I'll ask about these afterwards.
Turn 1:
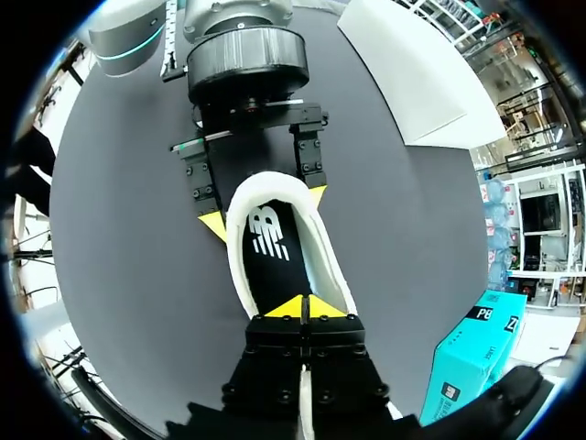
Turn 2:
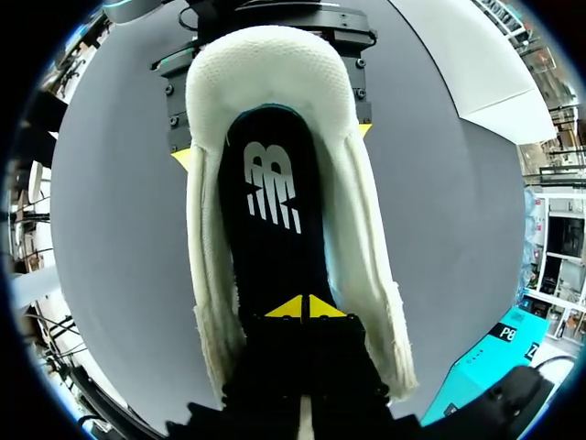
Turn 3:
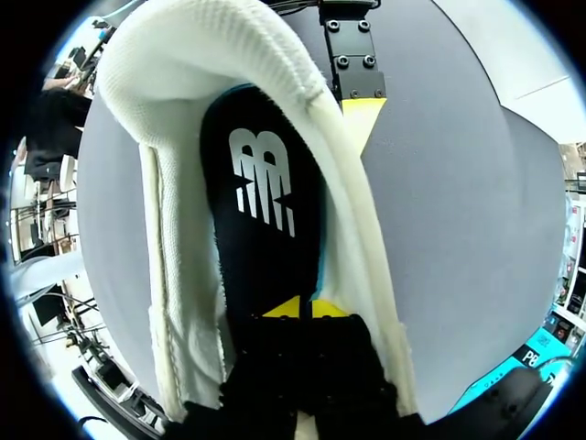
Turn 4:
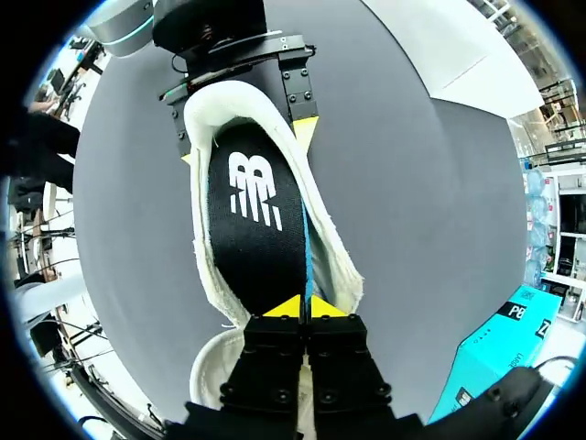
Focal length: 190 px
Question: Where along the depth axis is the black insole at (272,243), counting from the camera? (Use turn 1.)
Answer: Approximately 172 millimetres

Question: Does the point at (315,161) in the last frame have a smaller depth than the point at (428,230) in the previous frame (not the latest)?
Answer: No

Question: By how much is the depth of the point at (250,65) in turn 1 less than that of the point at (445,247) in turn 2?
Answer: 113 millimetres

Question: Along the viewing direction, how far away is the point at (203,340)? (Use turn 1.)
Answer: Approximately 176 millimetres

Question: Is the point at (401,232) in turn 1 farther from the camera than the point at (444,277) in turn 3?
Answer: Yes

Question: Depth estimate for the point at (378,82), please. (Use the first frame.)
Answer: Approximately 267 millimetres

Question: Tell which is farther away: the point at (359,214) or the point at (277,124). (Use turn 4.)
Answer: The point at (359,214)

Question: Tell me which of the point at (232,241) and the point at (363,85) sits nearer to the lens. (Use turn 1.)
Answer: The point at (232,241)

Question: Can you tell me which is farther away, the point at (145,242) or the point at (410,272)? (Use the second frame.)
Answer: The point at (410,272)

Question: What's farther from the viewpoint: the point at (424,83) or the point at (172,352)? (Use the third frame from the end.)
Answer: The point at (424,83)

